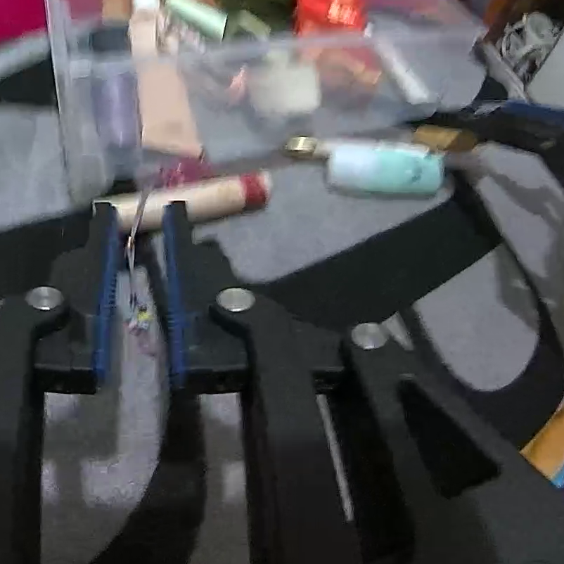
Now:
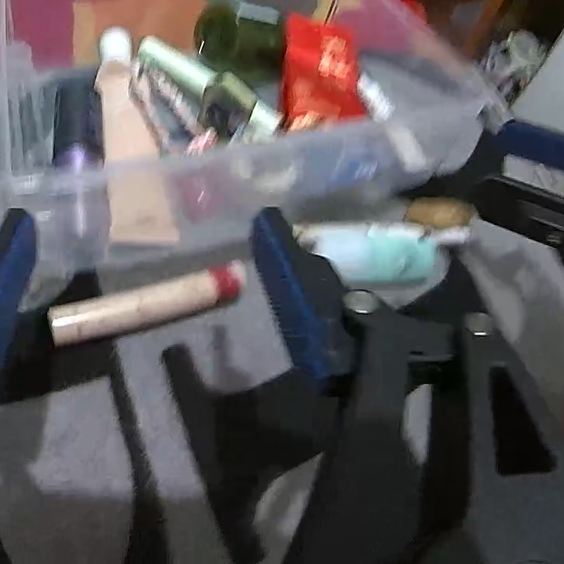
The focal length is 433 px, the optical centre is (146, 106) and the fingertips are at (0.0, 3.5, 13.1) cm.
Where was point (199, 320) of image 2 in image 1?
[229, 222]
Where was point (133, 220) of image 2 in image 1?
[162, 126]
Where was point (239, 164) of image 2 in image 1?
[255, 69]
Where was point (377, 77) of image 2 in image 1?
[383, 26]
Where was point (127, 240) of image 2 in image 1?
[158, 144]
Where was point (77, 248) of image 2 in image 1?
[115, 159]
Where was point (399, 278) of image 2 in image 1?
[408, 188]
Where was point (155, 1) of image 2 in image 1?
out of view
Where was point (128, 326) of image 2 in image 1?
[163, 222]
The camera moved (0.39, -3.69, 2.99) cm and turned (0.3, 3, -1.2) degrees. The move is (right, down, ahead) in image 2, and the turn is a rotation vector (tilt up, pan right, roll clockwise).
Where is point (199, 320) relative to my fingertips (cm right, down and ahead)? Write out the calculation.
Same point in image 1: (229, 222)
Lens distortion: too large to triangulate
Estimated depth ≈ 16.6 cm
Right of the camera ≈ 2.3 cm
Down from the camera ≈ 9.1 cm
From the fingertips = (right, down, depth) - fingertips = (2.3, 9.1, 16.6) - (0.0, 3.5, 13.1) = (2.3, 5.6, 3.5) cm
Between the fingers? no
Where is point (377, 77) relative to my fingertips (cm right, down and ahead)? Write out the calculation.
Same point in image 1: (383, 26)
Lens distortion: too large to triangulate
Estimated depth ≈ 28.3 cm
Right of the camera ≈ 16.8 cm
Down from the camera ≈ -2.1 cm
From the fingertips = (right, down, depth) - fingertips = (16.8, -2.1, 28.3) - (0.0, 3.5, 13.1) = (16.8, -5.6, 15.2) cm
Between the fingers? no
